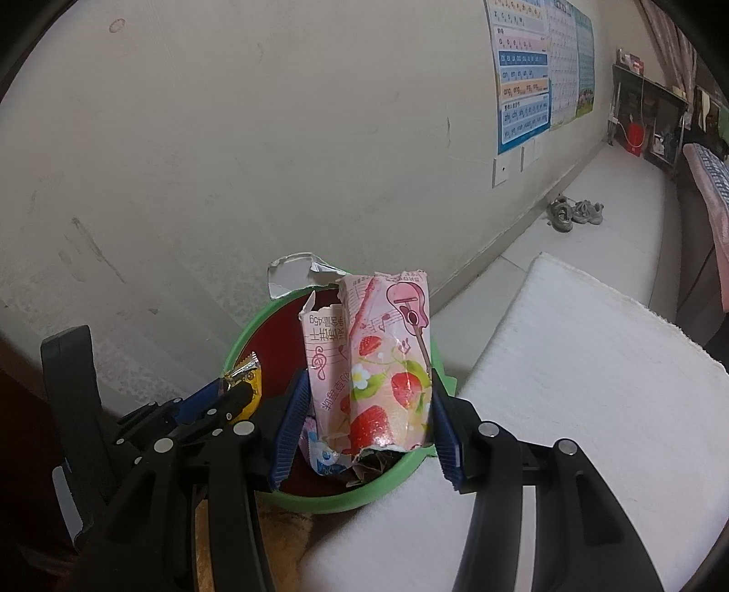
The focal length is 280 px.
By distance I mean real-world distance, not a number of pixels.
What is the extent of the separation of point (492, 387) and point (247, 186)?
364 mm

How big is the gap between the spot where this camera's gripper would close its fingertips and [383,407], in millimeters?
35

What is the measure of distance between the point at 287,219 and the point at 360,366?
0.333m

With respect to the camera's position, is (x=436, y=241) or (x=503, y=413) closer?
(x=503, y=413)

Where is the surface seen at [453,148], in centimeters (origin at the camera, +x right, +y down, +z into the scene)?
(17.7, -32.3, 48.3)

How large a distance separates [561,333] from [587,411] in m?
0.090

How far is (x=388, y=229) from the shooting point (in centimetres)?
51.7

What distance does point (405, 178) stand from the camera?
46.4 cm

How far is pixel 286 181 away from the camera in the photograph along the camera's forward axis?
34.2 cm

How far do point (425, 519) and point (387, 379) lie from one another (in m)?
0.179

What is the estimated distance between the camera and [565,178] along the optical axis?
95.8cm

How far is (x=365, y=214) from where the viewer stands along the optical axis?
1.514ft

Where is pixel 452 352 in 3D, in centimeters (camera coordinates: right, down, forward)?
(23.6, 12.5, 73.2)

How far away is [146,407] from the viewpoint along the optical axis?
0.156m

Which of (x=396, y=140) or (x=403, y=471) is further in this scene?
(x=396, y=140)

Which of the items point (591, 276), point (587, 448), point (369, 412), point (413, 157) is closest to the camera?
point (369, 412)

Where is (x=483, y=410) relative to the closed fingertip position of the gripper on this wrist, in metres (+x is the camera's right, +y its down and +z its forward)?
(0.106, 0.058, 0.098)

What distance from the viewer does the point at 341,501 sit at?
183 mm

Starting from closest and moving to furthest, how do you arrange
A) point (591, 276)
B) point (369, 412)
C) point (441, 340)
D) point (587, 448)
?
point (369, 412)
point (587, 448)
point (591, 276)
point (441, 340)

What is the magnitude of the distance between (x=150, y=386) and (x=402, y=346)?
1.586ft

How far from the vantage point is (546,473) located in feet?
0.194

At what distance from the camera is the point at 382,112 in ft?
1.157

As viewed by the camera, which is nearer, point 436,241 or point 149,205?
point 149,205

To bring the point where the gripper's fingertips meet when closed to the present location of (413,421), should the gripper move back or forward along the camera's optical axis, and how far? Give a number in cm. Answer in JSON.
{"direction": "back", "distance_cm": 3.5}

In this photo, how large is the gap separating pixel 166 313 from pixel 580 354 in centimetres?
52.5

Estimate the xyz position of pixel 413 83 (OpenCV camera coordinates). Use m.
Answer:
(0.077, -0.363, 0.342)

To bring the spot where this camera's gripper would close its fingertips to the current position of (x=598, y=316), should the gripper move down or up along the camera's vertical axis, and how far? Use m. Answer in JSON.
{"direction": "up", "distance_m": 0.026}
